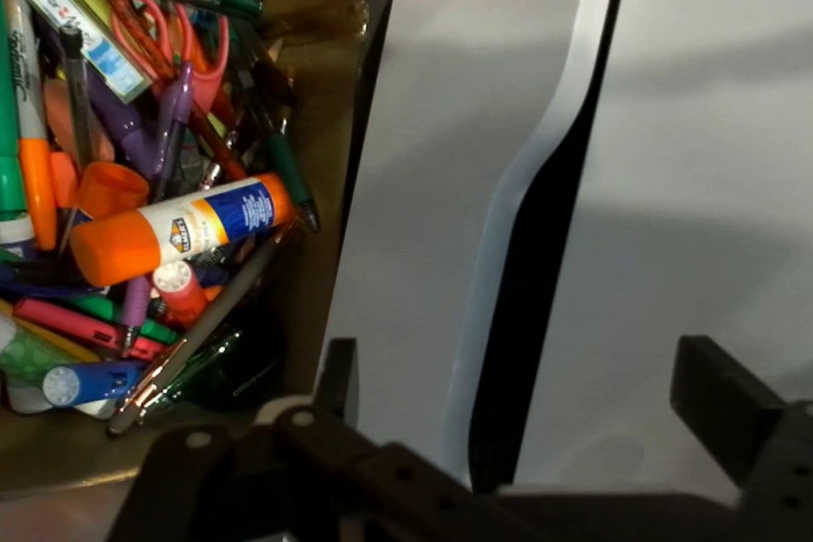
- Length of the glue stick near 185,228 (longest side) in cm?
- about 10.1 cm
